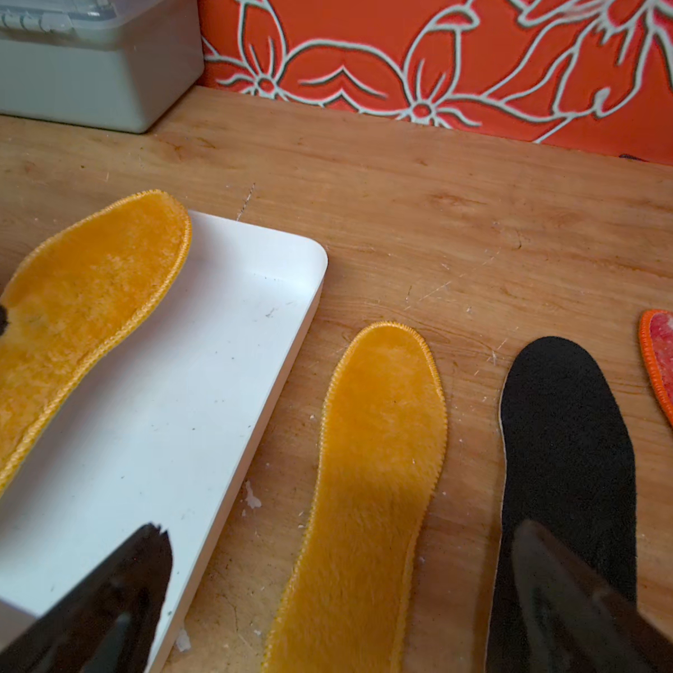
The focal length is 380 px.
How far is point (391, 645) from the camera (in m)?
0.182
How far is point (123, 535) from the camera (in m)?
0.204
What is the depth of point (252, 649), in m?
0.180
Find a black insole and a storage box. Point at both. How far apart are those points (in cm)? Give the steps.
Black insole: pixel (571, 487), depth ~ 22.2 cm
Storage box: pixel (74, 61), depth ~ 39.7 cm
Difference across the image ~ 54.2 cm
Depth difference = 39.7 - 22.2 = 17.5 cm
Total distance = sqrt(difference across the image**2 + depth difference**2) = sqrt(54.2**2 + 17.5**2) = 57.0 cm
